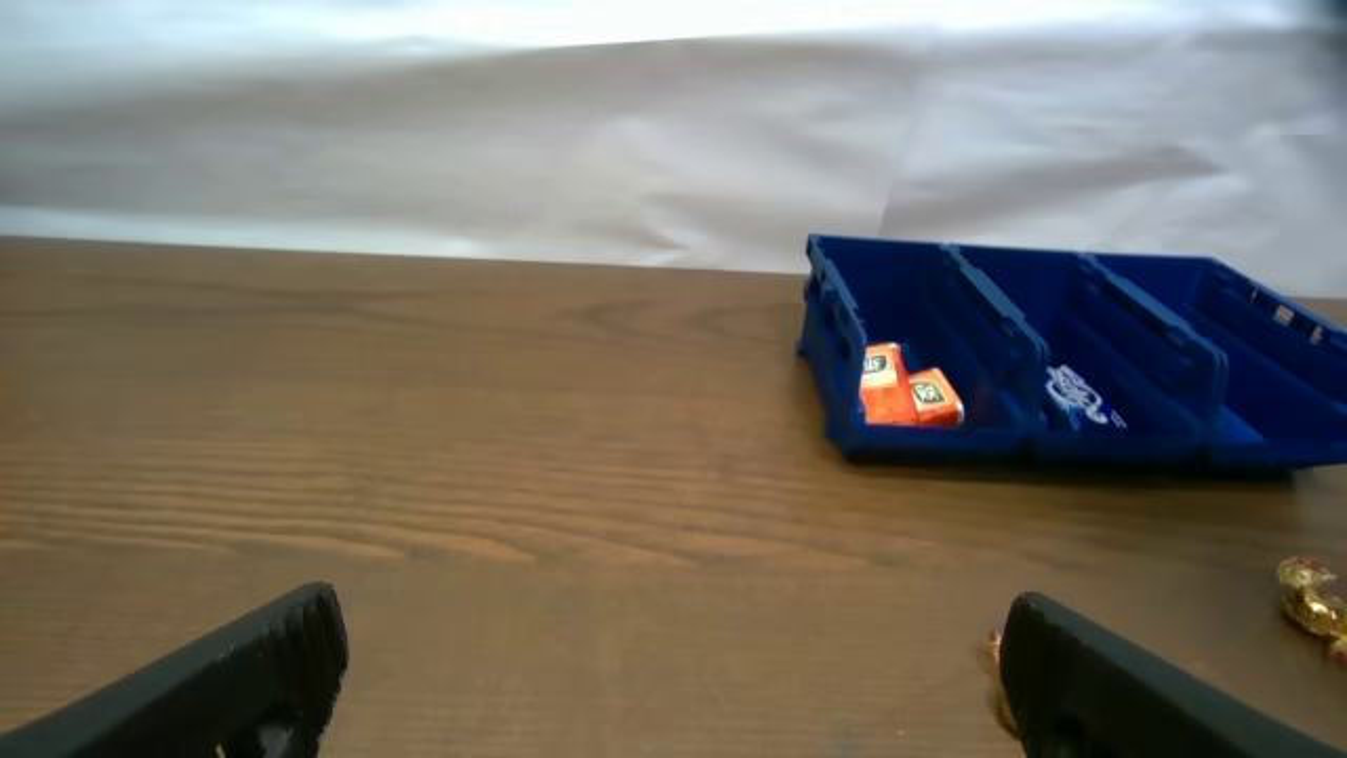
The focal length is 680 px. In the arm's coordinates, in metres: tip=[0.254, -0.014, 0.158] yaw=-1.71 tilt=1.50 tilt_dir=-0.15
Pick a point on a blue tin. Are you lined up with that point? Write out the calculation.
Blue tin: at (1074, 390)
Spot straight below the gripper: below the picture
Error right in the picture ≈ 0.255 m
Error up in the picture ≈ 0.316 m
Picture right, in the arm's axes = (cos(yaw), sin(yaw)) = (cos(-1.71), sin(-1.71)) = (-0.139, -0.990)
Picture up, in the arm's axes = (-sin(yaw), cos(yaw)) = (0.990, -0.139)
Move = error right × picture right + error up × picture up = 0.255 × (-0.139, -0.990) + 0.316 × (0.990, -0.139) = (0.277, -0.296) m
New position = tip + move = (0.254, -0.014) + (0.277, -0.296) = (0.531, -0.310) m
Distance to move = √(0.277² + (-0.296)²) = 0.405 m
Lined up (within 0.02 m)? 0.405 ≥ 0.02, so no
